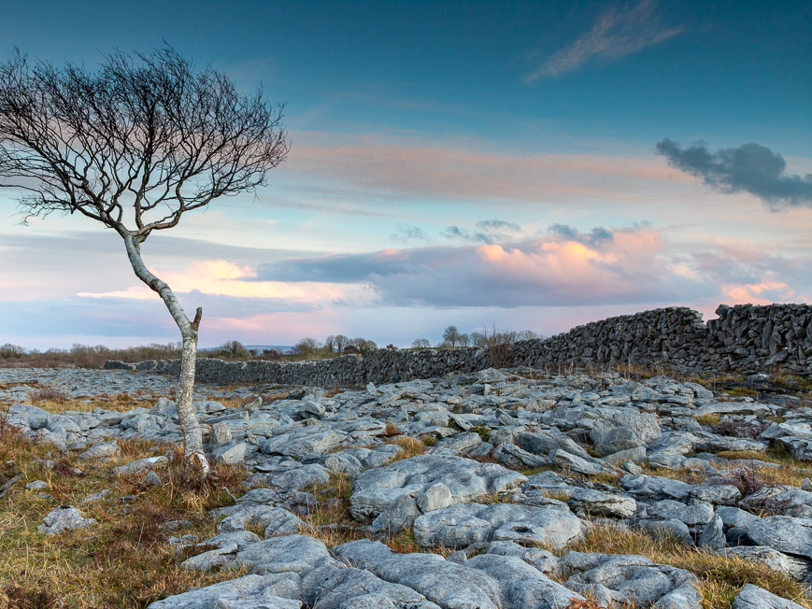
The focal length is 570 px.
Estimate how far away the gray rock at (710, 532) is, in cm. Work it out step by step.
Edge pixels: (716, 514), (716, 551)
Real size ≈ 33.0 cm
Apparent size = 551 - 514 = 37 px
Depth = focal length × real size / apparent size = 570 × 33.0 / 37 = 508.4 cm
